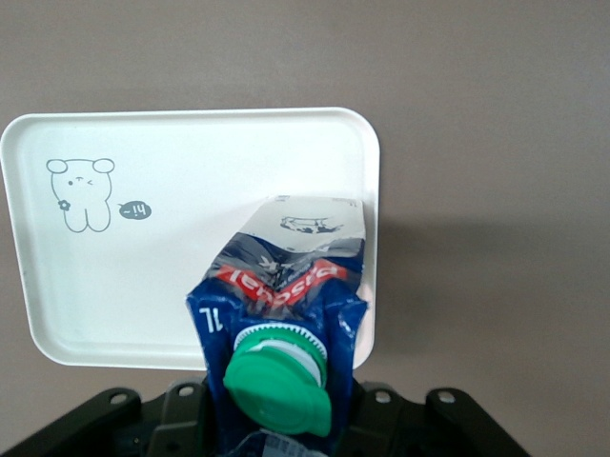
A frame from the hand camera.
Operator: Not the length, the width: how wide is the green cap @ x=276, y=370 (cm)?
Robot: Probably around 2.9 cm.
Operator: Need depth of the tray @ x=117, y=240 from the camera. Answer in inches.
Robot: The camera is 12.7 in from the tray @ x=117, y=240.
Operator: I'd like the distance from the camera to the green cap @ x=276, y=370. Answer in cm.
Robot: 10.1 cm or so.
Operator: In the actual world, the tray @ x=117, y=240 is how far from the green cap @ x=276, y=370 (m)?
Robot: Just about 0.273 m.
